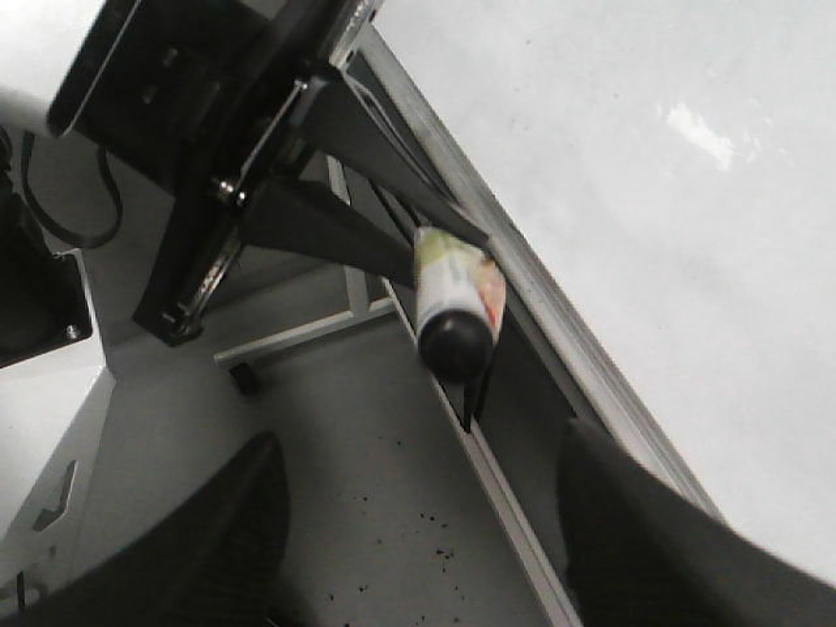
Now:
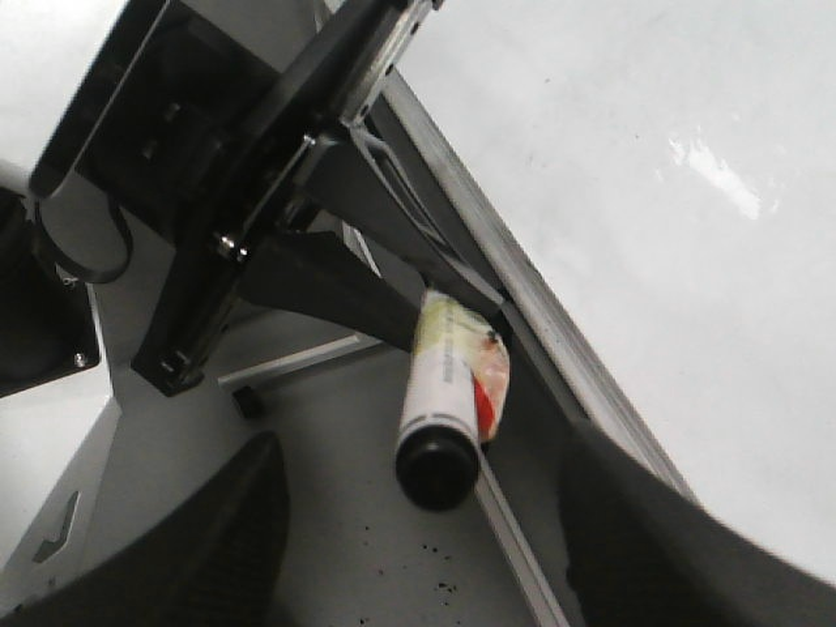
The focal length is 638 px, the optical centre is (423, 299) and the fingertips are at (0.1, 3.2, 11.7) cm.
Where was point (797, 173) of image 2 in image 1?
[770, 126]
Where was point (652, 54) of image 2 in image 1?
[629, 12]
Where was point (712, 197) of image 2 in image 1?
[690, 152]
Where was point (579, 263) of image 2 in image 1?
[561, 221]
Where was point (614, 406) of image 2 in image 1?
[595, 363]
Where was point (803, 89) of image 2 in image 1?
[776, 44]
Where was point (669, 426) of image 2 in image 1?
[650, 382]
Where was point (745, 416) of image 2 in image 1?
[723, 370]
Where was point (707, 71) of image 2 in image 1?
[683, 28]
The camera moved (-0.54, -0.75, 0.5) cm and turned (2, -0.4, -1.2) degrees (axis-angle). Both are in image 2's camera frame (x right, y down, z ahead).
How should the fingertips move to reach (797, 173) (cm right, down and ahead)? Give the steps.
Same point in image 1: (770, 126)
Lens distortion: small
Without the rotation = (770, 126) rotated by (-2, 0.4, 1.2) degrees = (776, 156)
Disparity in x = 776 - 797 = -21 px
Pixels from centre = 776 - 423 = 353 px
Depth = (focal length * move right - pixels from centre * move ahead) / disparity = (638 * (-0.54) - 353 * 0.5) / (-21) = (-344.52 - 176.5) / (-21) = -521.02 / (-21) = 24.8 cm
Right of the camera = (x - centre x) * depth / focal length = (797 - 423) * 24.8 / 638 = 14.5 cm
Down from the camera = (y - centre y) * depth / focal length = (173 - 299) * 24.8 / 638 = -4.9 cm
From the fingertips = (right, down, depth) - fingertips = (14.5, -4.9, 24.8) - (0.1, 3.2, 11.7) = (14.4, -8.1, 13.1) cm
Between the fingers? no
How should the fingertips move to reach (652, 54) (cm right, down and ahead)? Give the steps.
Same point in image 1: (629, 12)
Lens distortion: small
Without the rotation = (629, 12) rotated by (-2, 0.4, 1.2) degrees = (637, 42)
Disparity in x = 637 - 652 = -15 px
Pixels from centre = 637 - 423 = 214 px
Depth = (focal length * move right - pixels from centre * move ahead) / disparity = (638 * (-0.54) - 214 * 0.5) / (-15) = (-344.52 - 107) / (-15) = -451.52 / (-15) = 30.1 cm
Right of the camera = (x - centre x) * depth / focal length = (652 - 423) * 30.1 / 638 = 10.8 cm
Down from the camera = (y - centre y) * depth / focal length = (54 - 299) * 30.1 / 638 = -11.6 cm
From the fingertips = (right, down, depth) - fingertips = (10.8, -11.6, 30.1) - (0.1, 3.2, 11.7) = (10.7, -14.8, 18.4) cm
Between the fingers? no
